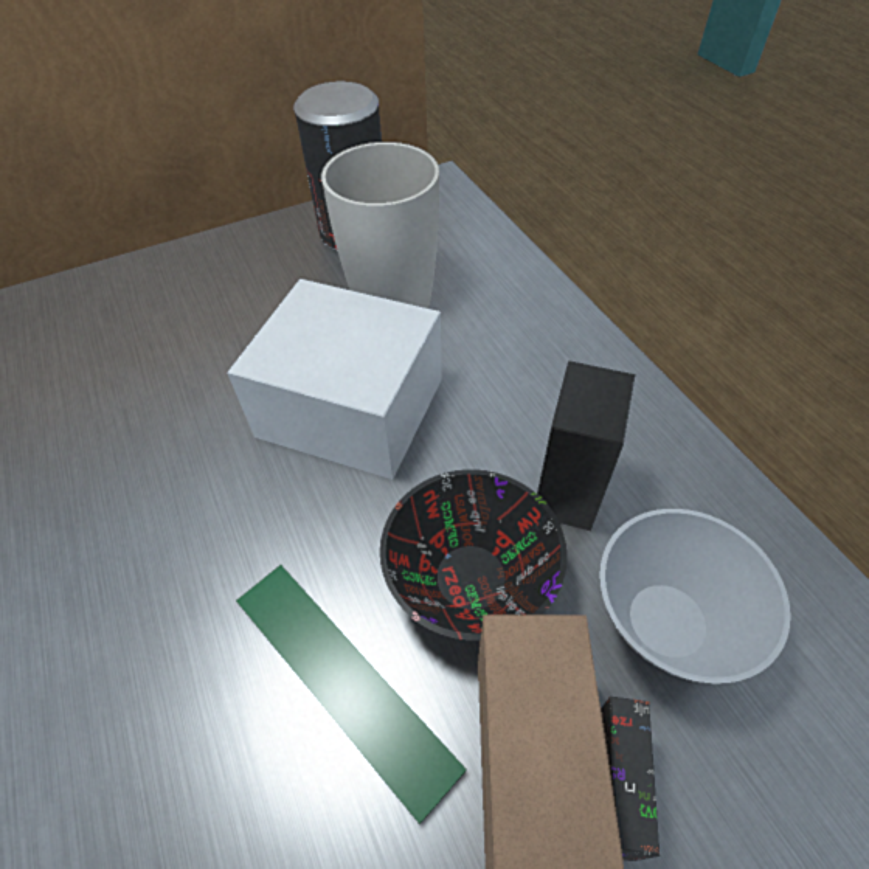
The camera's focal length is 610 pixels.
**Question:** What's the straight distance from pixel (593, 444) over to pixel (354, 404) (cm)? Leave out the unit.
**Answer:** 13.8

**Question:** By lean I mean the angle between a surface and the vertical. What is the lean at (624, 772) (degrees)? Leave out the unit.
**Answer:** 90

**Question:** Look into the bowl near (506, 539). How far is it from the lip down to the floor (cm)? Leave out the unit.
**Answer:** 3.9

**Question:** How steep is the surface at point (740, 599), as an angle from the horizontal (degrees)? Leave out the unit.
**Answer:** 62

